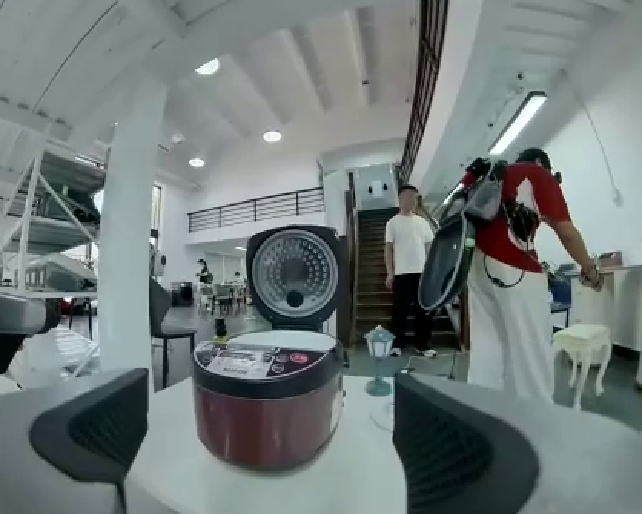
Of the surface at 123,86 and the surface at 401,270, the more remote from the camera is the surface at 401,270.
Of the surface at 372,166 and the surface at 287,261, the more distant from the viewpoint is the surface at 372,166.
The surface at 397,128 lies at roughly 592 centimeters from the camera.
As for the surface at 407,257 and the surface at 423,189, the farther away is the surface at 423,189.
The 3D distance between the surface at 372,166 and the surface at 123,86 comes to 602 centimeters.
